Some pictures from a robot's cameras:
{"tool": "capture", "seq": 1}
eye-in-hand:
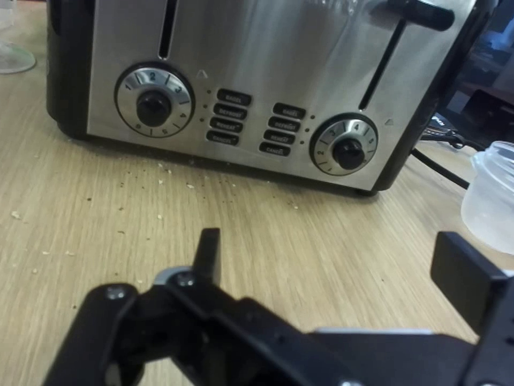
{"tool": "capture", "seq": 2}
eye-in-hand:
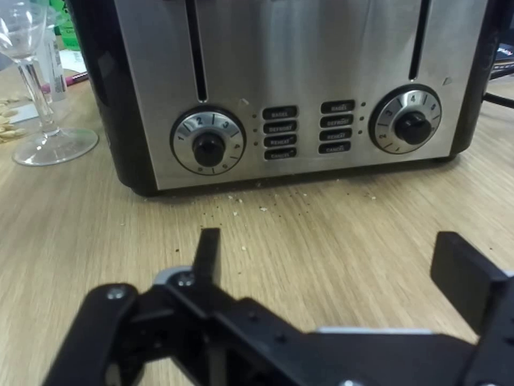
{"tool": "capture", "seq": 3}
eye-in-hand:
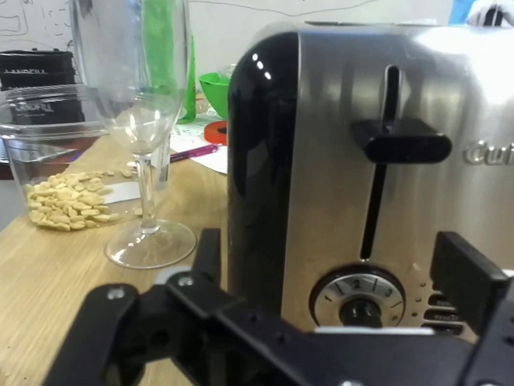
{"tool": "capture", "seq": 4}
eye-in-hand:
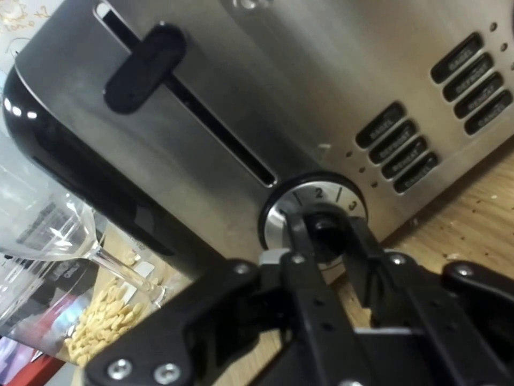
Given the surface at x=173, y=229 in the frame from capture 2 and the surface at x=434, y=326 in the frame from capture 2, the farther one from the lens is the surface at x=173, y=229 in the frame from capture 2.
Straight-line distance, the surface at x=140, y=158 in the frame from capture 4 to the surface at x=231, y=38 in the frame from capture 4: six centimetres.
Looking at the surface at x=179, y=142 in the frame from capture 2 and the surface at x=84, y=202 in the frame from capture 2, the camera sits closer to the surface at x=179, y=142 in the frame from capture 2.
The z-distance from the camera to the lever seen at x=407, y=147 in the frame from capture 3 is sixteen centimetres.
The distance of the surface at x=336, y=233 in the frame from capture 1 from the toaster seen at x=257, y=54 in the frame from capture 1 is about fourteen centimetres.
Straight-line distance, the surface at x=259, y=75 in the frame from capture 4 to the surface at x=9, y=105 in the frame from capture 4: ten centimetres.
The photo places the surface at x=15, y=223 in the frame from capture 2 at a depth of twenty-nine centimetres.
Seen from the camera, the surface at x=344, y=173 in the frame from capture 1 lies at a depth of thirty-one centimetres.
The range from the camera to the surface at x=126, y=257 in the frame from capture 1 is twenty-one centimetres.
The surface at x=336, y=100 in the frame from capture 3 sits eighteen centimetres from the camera.
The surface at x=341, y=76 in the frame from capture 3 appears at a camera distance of seventeen centimetres.
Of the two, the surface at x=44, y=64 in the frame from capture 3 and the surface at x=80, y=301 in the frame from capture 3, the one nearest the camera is the surface at x=80, y=301 in the frame from capture 3.
